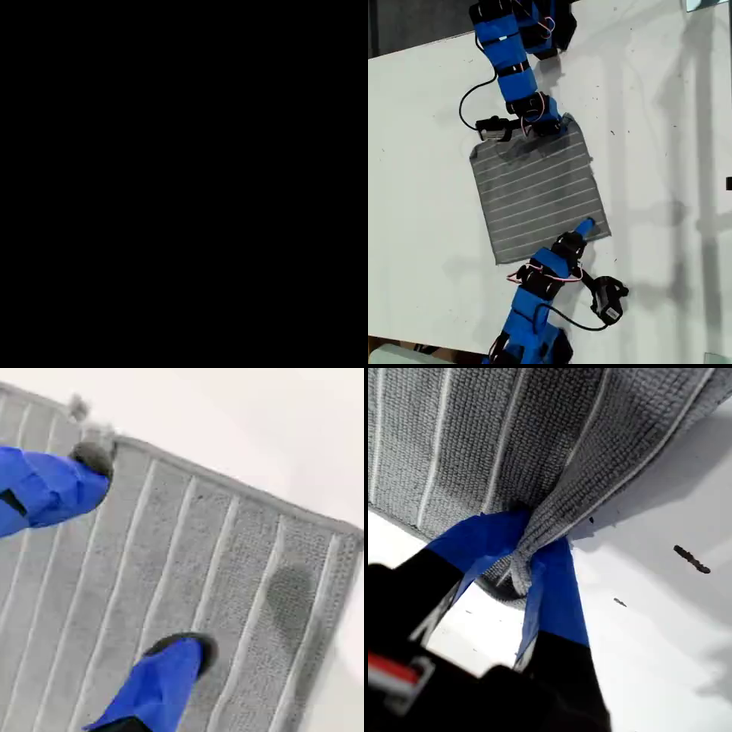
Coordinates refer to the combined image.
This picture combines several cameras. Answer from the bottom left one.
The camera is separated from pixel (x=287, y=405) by 8 in.
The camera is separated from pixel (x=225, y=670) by 8 in.
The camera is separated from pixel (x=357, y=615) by 7 in.
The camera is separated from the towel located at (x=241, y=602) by 8 in.
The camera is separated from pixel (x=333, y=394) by 8 in.
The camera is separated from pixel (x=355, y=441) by 7 in.
